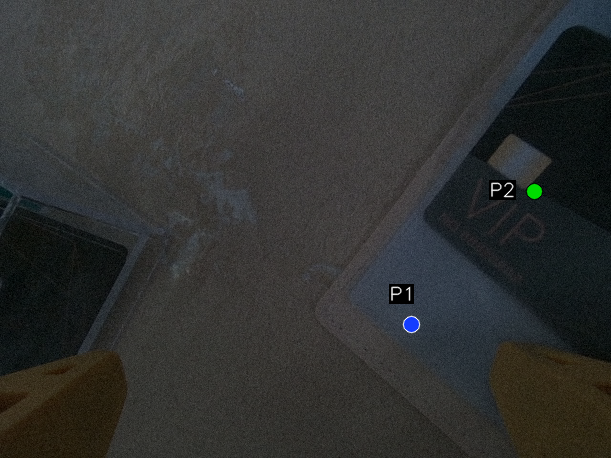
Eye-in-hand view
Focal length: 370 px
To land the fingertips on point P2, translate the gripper 6 centimetres right, 4 centimetres up and 2 centimetres forward.
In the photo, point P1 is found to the right of the gripper.
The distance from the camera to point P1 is 10 centimetres.
